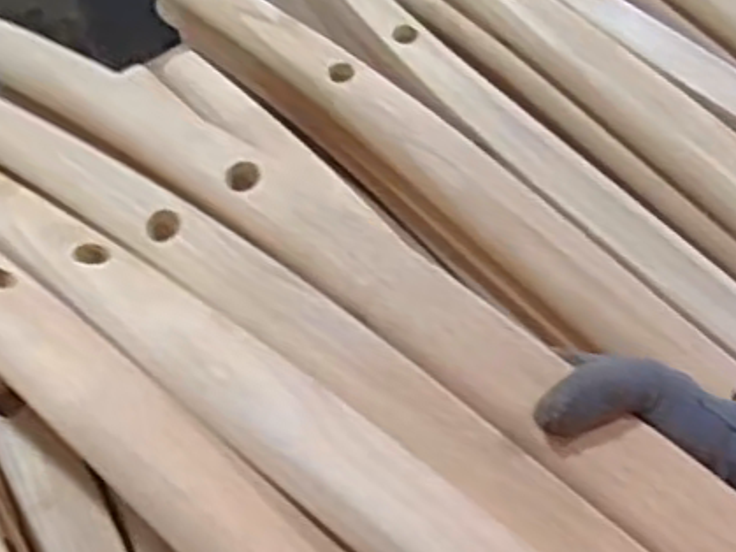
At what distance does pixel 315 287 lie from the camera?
49.6 centimetres

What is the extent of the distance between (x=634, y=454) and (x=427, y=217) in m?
0.271

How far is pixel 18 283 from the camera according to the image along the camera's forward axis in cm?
50.5

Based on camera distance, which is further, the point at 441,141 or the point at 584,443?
the point at 441,141

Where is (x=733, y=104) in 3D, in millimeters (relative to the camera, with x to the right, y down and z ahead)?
(244, -115, 651)

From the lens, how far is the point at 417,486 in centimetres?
41.8

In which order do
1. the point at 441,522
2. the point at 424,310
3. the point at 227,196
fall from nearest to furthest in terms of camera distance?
the point at 441,522 < the point at 424,310 < the point at 227,196

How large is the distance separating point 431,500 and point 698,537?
11.5cm

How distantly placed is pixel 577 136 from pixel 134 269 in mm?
333

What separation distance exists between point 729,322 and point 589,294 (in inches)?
3.26

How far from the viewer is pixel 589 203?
61.0cm

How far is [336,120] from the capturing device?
69.3 centimetres

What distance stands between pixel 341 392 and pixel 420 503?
73 mm

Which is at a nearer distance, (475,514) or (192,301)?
(475,514)

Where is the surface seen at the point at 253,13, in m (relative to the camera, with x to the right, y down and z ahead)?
(-0.078, -0.183, 0.730)

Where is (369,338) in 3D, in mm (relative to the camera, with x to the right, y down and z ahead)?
(1, 30, 474)

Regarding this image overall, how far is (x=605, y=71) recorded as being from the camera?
0.677m

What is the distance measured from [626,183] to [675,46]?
106 millimetres

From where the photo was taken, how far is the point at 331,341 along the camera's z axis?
475 mm

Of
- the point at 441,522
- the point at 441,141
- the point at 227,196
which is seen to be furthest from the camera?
the point at 441,141

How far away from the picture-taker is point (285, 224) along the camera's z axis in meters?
0.513

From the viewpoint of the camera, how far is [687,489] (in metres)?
0.412

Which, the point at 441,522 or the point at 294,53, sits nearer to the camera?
the point at 441,522
